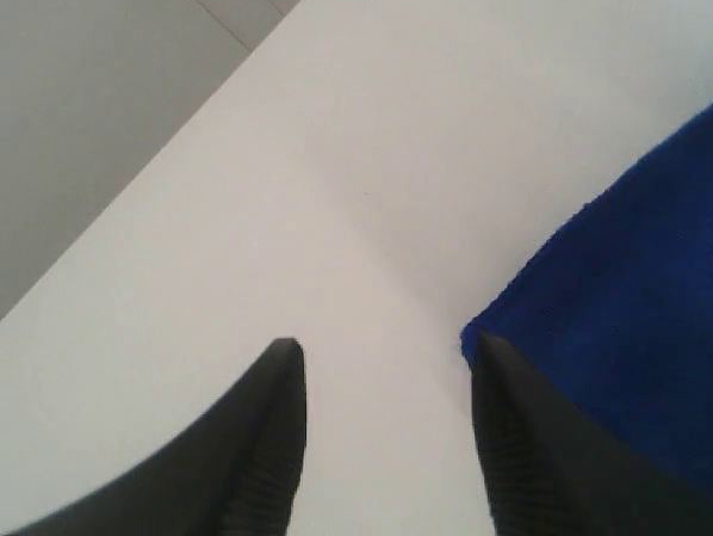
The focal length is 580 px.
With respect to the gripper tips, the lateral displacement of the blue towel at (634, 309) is 7.5 centimetres to the right.
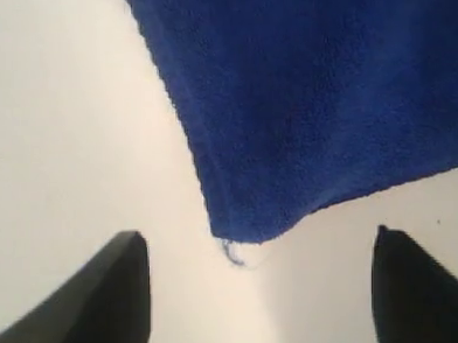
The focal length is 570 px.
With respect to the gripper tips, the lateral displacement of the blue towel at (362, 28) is 2.8 centimetres to the right.
